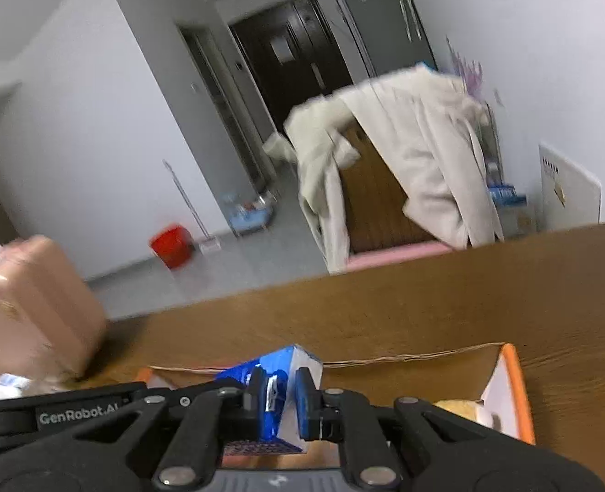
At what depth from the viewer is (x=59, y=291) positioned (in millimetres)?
450

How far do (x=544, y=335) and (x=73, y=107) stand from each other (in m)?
3.288

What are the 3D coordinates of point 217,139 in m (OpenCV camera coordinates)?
(-0.757, -0.996, 2.960)

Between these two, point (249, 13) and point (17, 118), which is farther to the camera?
point (249, 13)

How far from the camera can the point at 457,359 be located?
0.205 m

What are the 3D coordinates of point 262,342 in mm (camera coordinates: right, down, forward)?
(-48, 115, 394)

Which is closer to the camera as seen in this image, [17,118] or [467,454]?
[467,454]

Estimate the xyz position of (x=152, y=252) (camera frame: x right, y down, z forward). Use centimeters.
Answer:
(-140.6, 3.5, 300.0)

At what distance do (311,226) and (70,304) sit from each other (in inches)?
26.87

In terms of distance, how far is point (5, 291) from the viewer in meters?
0.360

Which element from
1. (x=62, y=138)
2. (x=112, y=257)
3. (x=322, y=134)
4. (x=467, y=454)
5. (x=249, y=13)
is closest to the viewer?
(x=467, y=454)

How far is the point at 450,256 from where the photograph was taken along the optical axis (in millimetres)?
408

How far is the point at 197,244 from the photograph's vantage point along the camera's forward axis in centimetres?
288.6

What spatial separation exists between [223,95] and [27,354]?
3547 mm

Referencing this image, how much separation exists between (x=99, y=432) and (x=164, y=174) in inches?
110.55

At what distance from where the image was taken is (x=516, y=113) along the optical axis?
1153 millimetres

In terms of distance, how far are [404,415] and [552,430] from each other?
209 mm

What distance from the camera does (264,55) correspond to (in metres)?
3.947

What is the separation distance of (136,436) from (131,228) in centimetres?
322.5

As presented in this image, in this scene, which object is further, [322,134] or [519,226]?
[519,226]

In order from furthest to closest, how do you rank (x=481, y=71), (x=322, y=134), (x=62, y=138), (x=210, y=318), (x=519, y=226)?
1. (x=62, y=138)
2. (x=481, y=71)
3. (x=519, y=226)
4. (x=322, y=134)
5. (x=210, y=318)

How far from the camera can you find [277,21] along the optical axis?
12.090 ft

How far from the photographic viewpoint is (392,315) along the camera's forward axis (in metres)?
0.358
